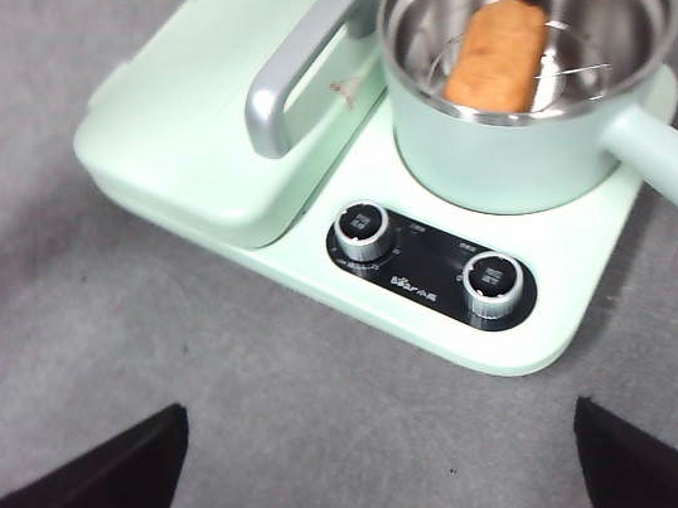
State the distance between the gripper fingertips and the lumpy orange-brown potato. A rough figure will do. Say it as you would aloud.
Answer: twenty-three centimetres
